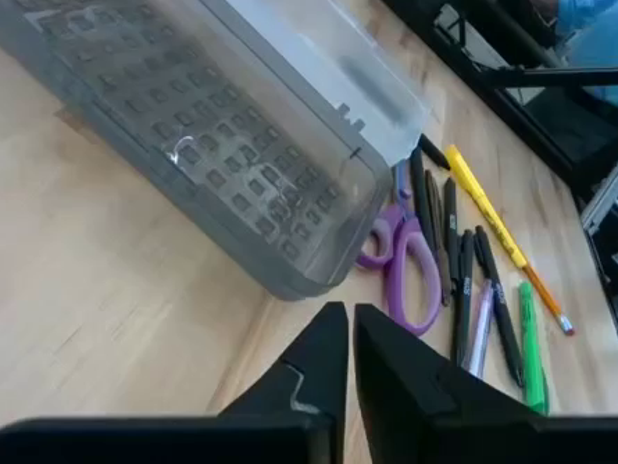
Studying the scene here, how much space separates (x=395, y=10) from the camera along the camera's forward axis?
0.591 m

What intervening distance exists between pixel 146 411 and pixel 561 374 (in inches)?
12.08

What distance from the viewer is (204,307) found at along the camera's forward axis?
172 mm

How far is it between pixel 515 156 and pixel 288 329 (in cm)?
49.4

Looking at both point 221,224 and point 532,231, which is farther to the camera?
point 532,231

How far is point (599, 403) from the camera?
0.347 meters

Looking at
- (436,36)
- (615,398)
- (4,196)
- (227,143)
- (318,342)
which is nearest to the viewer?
(318,342)

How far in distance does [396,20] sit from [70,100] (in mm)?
482

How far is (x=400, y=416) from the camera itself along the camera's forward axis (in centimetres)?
6.8

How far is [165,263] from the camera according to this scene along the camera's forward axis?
0.171 m

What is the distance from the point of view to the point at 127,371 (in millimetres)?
142

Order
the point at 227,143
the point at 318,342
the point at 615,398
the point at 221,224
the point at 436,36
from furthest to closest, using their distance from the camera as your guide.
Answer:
the point at 436,36 > the point at 615,398 > the point at 227,143 > the point at 221,224 > the point at 318,342

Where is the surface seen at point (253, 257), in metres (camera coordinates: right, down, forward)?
(-0.024, 0.011, 0.192)

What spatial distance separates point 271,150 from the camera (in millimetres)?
245

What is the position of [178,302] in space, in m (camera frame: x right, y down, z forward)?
(-0.049, 0.026, 0.166)

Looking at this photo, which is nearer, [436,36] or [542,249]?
[542,249]

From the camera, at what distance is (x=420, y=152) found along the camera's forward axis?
1.236 feet

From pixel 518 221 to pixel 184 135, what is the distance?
0.364 metres

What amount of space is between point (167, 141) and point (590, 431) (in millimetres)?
195

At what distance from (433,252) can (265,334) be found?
162 millimetres

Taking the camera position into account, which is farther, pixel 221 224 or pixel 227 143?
pixel 227 143

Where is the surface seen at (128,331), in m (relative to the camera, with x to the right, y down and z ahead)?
(-0.060, 0.033, 0.149)

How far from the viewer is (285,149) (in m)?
0.253
